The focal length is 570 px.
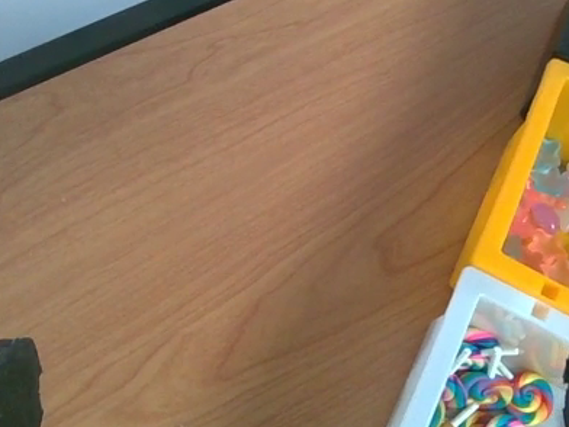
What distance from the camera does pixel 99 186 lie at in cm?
33.1

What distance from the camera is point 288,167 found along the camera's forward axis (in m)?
0.338

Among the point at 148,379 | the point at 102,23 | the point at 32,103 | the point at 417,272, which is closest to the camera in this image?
the point at 148,379

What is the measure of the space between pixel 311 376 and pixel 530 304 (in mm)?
120

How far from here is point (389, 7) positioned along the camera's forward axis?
1.230ft

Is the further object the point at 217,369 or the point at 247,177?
the point at 247,177

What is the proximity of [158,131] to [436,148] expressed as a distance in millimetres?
169

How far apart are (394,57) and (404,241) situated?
0.124 meters

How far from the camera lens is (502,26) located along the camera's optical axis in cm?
37.2

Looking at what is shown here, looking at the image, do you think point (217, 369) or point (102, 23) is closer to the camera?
point (217, 369)

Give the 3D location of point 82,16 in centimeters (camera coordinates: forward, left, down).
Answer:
(37.4, 13.6, -13.2)

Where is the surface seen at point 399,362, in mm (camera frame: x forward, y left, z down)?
(305, -61, 78)

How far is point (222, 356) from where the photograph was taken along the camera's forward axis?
11.98 inches

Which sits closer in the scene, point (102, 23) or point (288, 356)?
point (288, 356)

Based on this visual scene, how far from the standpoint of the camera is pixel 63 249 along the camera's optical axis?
0.320 metres

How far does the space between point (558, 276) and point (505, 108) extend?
111mm

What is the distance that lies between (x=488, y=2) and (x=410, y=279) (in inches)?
8.06

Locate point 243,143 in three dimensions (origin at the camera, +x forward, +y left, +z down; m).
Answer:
(0.342, 0.025, -0.043)

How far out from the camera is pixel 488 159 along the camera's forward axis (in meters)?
0.342

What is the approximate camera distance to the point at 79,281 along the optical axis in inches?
12.37

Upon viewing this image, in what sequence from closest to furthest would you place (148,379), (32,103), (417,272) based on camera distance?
(148,379) < (417,272) < (32,103)

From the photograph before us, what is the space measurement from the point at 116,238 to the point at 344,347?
13.9 cm

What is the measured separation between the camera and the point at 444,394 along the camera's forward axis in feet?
0.931
